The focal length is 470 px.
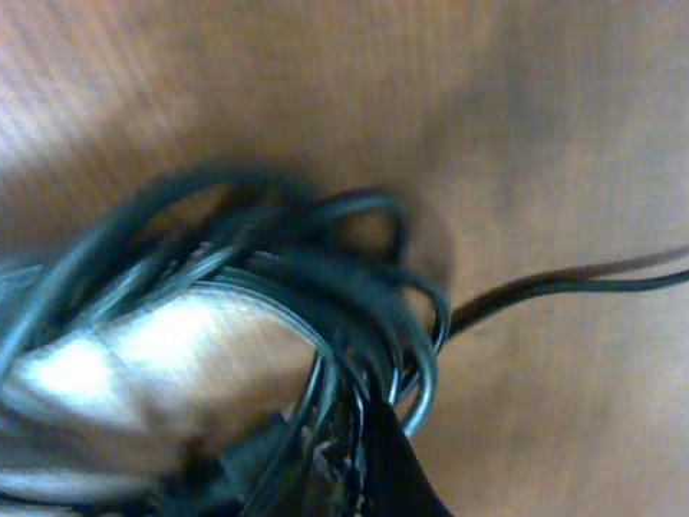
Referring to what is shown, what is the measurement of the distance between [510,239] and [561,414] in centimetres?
10.0

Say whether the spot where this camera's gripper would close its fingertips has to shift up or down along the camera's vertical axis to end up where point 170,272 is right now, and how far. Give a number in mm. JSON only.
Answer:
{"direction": "up", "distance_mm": 32}

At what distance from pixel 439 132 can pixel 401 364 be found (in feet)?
0.186

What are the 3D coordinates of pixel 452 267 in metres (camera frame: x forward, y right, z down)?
(0.106, 0.025, 0.002)

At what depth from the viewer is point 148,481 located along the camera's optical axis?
11.5cm

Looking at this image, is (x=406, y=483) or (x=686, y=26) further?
(x=686, y=26)

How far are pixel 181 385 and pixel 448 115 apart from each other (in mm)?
76

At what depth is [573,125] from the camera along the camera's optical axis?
0.093 m

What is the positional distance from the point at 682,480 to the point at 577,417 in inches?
7.37

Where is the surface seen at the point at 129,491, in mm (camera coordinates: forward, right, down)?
(115, -52, 57)

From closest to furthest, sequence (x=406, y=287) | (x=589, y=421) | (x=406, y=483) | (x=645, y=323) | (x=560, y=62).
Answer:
(x=406, y=483) < (x=560, y=62) < (x=406, y=287) < (x=645, y=323) < (x=589, y=421)

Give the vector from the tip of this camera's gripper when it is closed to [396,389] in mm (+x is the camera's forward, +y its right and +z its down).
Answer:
(23, 9, -1)

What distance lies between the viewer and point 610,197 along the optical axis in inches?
4.27

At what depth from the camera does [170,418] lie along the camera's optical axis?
105mm

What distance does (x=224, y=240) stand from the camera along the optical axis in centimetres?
8.2

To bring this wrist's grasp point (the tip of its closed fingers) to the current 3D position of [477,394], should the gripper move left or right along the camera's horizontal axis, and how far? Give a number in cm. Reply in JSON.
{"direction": "right", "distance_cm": 3.7}

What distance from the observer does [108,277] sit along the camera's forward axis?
0.080 m

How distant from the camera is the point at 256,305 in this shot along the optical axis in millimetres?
93

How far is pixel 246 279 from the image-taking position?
0.086 m

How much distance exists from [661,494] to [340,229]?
328 millimetres

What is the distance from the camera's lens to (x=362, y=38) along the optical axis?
0.234 ft

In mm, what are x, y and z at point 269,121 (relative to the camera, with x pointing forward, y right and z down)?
(75, -12, -22)

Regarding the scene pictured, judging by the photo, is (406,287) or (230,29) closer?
(230,29)

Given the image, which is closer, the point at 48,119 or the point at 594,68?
the point at 48,119

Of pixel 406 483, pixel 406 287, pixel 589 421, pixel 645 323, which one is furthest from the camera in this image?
pixel 589 421

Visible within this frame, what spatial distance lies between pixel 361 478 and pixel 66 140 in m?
0.063

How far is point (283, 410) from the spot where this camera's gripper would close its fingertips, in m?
0.028
